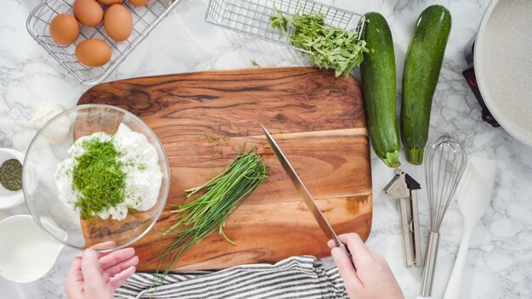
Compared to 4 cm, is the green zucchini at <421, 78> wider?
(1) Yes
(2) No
1

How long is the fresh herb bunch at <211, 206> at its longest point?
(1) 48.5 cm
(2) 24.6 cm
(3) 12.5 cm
2

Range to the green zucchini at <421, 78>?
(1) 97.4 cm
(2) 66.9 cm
1

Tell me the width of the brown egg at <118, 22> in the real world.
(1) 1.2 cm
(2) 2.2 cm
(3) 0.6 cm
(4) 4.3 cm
4

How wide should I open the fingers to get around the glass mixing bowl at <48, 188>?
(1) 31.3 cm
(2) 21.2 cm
2

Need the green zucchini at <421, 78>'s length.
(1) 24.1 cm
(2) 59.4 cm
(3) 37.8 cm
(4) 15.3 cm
1

